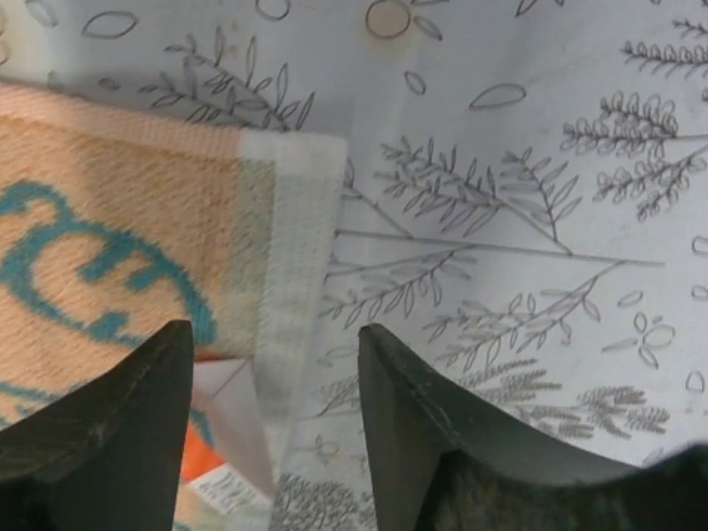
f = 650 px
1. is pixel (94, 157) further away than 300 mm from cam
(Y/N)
N
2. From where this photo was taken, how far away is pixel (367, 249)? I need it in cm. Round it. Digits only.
16
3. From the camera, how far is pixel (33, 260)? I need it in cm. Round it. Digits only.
15
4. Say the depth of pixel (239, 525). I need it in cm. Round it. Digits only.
22
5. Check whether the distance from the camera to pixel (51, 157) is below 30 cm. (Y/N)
Y
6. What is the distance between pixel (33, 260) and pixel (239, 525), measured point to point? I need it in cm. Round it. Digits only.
12
